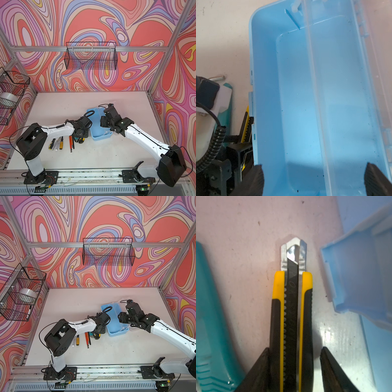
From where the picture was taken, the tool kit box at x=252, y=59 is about 9.5 inches away.
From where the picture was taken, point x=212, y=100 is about 8.3 inches away.
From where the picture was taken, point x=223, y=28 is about 14.8 inches away.
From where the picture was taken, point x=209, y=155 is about 7.4 inches away.
